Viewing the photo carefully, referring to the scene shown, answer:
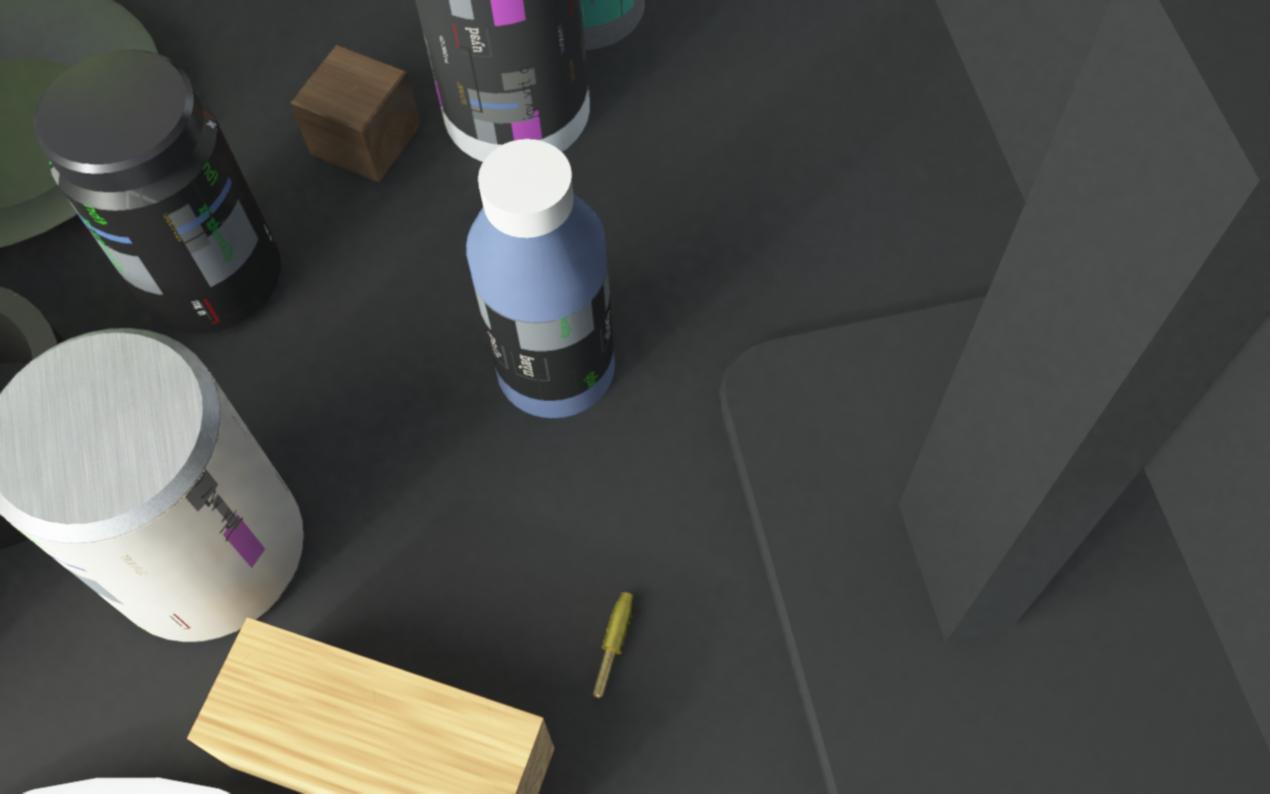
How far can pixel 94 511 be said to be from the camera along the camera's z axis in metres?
0.37

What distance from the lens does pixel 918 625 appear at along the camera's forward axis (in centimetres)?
45.4

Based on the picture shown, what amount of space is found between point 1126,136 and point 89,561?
12.46 inches

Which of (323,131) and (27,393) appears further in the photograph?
(323,131)

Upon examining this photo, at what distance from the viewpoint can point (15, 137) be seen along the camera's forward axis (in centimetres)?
57.6

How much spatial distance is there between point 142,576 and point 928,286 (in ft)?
1.08

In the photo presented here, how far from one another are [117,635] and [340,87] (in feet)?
0.80

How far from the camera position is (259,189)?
1.851ft

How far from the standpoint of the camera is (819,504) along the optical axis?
18.77 inches

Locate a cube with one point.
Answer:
(356, 112)

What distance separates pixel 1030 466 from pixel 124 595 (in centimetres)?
29.1

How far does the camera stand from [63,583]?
0.48m

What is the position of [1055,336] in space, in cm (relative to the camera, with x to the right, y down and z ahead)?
(10.2, -1.5, 30.5)

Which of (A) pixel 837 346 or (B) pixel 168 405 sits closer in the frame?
(B) pixel 168 405

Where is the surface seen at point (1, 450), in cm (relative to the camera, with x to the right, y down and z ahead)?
(-19.4, 1.6, 38.4)

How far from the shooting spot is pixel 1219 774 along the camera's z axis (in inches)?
16.83

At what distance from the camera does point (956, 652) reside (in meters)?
0.45

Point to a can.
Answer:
(147, 484)

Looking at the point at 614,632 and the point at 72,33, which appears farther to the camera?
the point at 72,33
